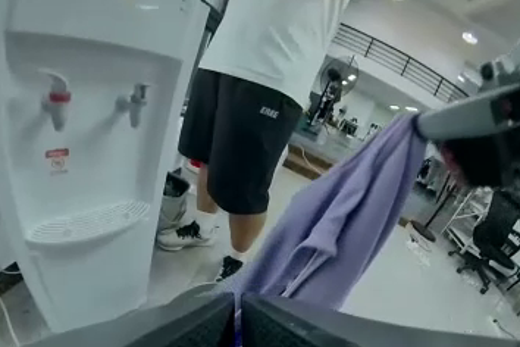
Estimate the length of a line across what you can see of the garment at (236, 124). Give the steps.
Physical size ≈ 32.8 cm
Edges: (211, 195), (252, 83)
Size in the image = √((252 − 211)² + (195 − 83)²) = 119 px
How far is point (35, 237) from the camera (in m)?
0.278
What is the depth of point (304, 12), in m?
0.442
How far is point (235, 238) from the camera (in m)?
0.766
